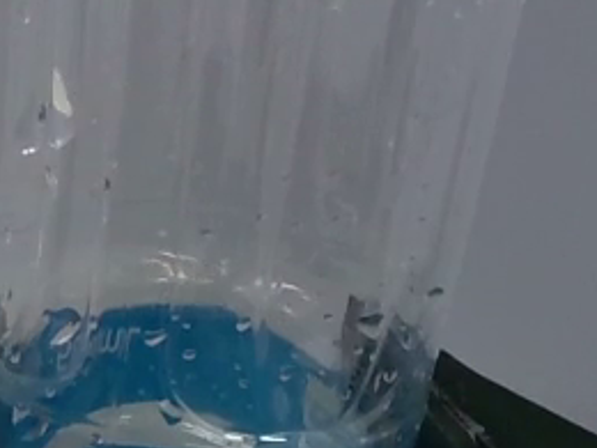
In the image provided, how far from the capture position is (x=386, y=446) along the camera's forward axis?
112mm

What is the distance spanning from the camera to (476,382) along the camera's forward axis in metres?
0.11

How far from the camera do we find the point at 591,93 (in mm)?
441

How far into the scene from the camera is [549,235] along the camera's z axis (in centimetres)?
50.5

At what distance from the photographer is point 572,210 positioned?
0.49m

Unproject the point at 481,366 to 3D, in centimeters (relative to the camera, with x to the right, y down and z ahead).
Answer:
(11.1, 8.8, 58.5)

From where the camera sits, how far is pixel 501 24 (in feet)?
1.38

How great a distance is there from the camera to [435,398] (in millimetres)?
100

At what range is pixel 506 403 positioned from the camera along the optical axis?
10.1 cm

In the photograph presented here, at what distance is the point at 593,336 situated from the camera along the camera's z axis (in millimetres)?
550
